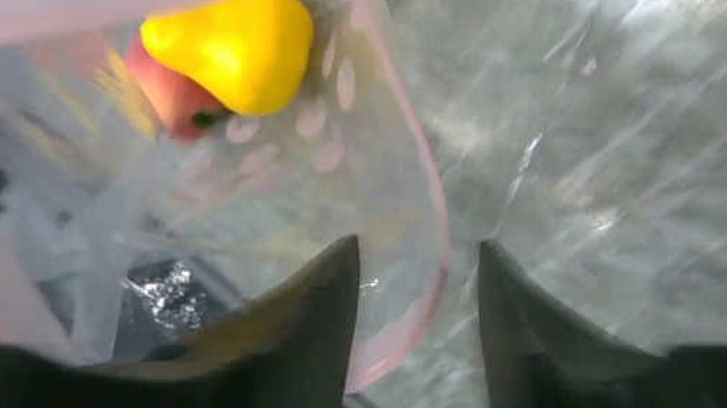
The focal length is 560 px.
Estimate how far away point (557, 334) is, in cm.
8.4
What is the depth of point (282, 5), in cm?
31.0
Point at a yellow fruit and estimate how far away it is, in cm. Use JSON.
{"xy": [242, 45], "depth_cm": 30.1}
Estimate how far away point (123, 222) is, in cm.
48.7
